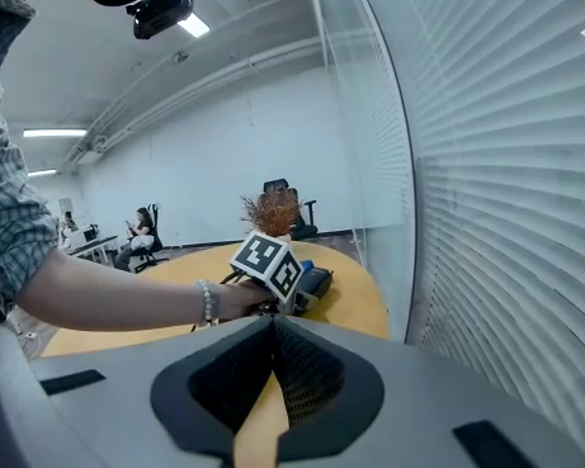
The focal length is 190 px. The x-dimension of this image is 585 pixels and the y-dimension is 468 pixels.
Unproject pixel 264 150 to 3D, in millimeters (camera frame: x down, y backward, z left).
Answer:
(-1260, -2694, 408)

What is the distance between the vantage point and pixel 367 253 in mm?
1525

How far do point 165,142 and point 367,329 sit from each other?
13.560ft

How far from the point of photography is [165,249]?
3.735 metres

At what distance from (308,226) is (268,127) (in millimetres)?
1689

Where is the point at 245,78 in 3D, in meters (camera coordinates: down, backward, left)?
(-2.425, -2.387, 0.688)

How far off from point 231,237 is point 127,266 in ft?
5.791

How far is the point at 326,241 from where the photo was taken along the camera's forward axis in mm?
2720

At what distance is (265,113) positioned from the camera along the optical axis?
98.97 inches

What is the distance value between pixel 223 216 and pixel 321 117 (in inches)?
87.90

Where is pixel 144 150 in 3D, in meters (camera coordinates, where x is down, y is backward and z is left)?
(-1.744, -3.102, 3.076)

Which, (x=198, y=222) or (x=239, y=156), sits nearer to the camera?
(x=239, y=156)

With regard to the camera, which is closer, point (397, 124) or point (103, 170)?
point (397, 124)

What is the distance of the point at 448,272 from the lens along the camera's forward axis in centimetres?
34.4

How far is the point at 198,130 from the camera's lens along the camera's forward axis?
277.9cm

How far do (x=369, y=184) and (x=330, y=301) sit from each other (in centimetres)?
90.5

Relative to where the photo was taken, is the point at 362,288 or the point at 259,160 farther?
the point at 259,160

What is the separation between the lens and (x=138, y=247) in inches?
90.91

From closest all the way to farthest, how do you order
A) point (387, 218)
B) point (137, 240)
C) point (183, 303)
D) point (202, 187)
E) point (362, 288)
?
point (183, 303) → point (362, 288) → point (387, 218) → point (137, 240) → point (202, 187)

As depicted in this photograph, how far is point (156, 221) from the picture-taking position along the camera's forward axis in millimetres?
2654

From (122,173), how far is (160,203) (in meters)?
1.493

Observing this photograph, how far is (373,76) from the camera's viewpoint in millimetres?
529

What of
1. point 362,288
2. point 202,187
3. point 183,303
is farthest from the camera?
point 202,187
